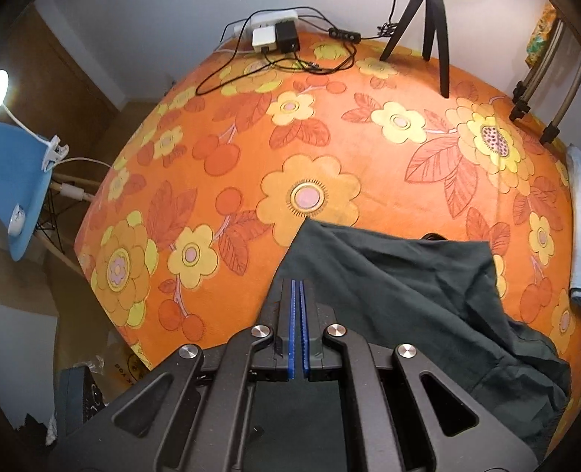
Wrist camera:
I want to know how far the spot at pixel (364, 294) is from the camera. I need it in centimetres. Digits only.

16.8

I want to know how far the spot at pixel (141, 199) is from the camera. I need it in centimetres. Digits only.

28.6

I want to know how far the flowered tablecloth at (310, 141) is from the camera. I need it in centimetres. Digits only.

24.9

I want to know how far the spot at pixel (164, 193) is from the camera. I need it in centimetres. Digits only.

27.6

I want to know how far the spot at pixel (240, 124) is from the camera. I need it in centimetres. Digits only.

28.3

